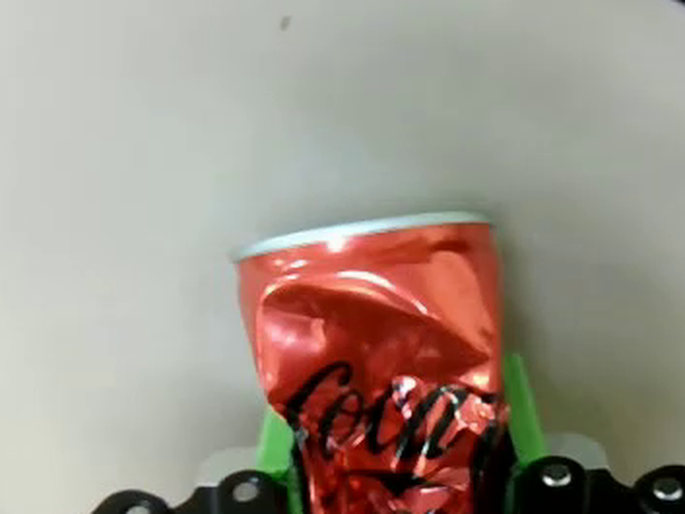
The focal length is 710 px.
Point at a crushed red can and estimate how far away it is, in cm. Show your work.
Location: (371, 317)
Opposite edges: (295, 440), (505, 417)
Span in pixels = √((505 − 295)² + (440 − 417)²) = 211 px
Physical span ≈ 3.6 cm
Distance = focal length × physical span / span in pixels = 710 × 3.6 / 211 = 12.1 cm
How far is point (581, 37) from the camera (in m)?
0.16
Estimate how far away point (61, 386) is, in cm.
17.3
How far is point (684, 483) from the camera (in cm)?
9.6
